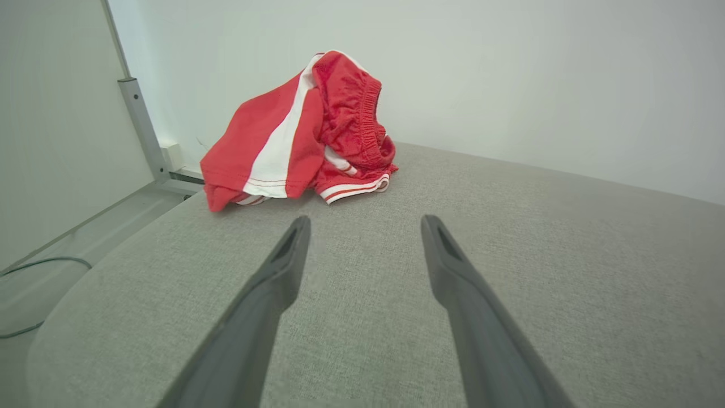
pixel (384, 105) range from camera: 0.656 m
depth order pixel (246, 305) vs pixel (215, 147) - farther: Pixel (215, 147)
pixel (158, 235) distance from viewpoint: 0.279 m
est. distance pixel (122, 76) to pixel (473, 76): 0.859 m
